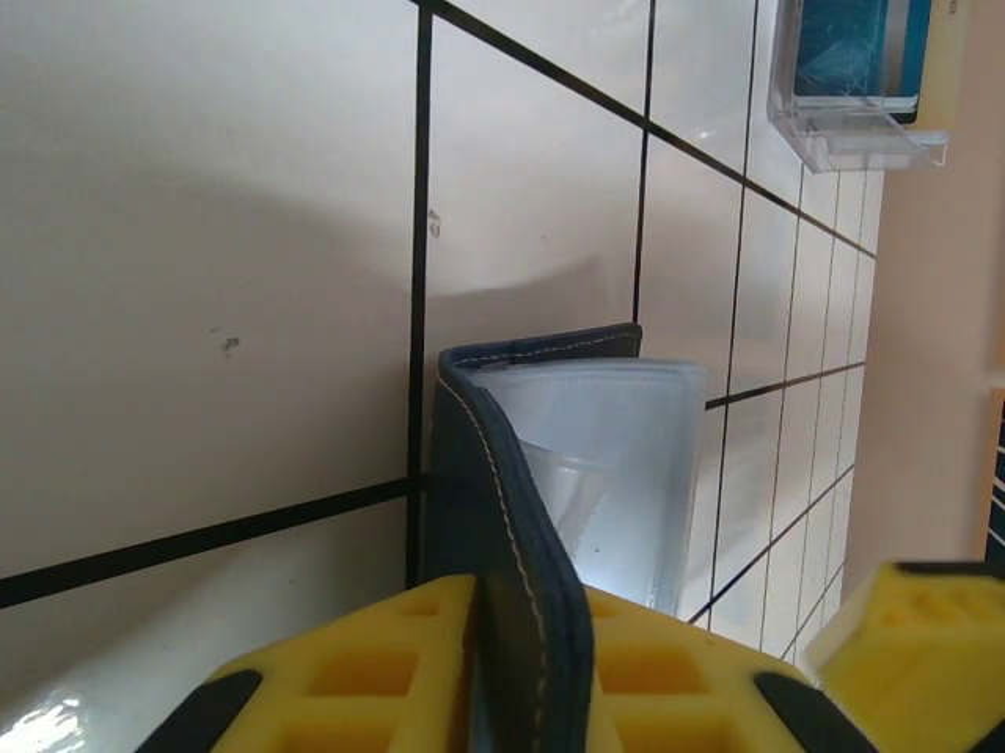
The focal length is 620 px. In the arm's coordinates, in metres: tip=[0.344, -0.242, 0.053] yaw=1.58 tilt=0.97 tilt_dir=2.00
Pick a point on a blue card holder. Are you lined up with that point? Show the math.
Blue card holder: at (468, 471)
Where the gripper would land if lowered straight down: (332, 542)
Offset right in the image ≈ 0.004 m
Offset up in the image ≈ 0.018 m
Image right, in the arm's axes = (cos(yaw), sin(yaw)) = (cos(1.58), sin(1.58)) = (-0.009, 1.000)
Image up, in the arm's axes = (-sin(yaw), cos(yaw)) = (-1.000, -0.009)
Move = offset right · image right + offset up · image up = 0.004 · (-0.009, 1.000) + 0.018 · (-1.000, -0.009) = (-0.018, 0.004) m
Target = tip + move = (0.344, -0.242) + (-0.018, 0.004) = (0.326, -0.238) m
Length of the move = √((-0.018)² + 0.004²) = 0.018 m
Lined up (within 0.02 m)? 0.018 < 0.02, so yes
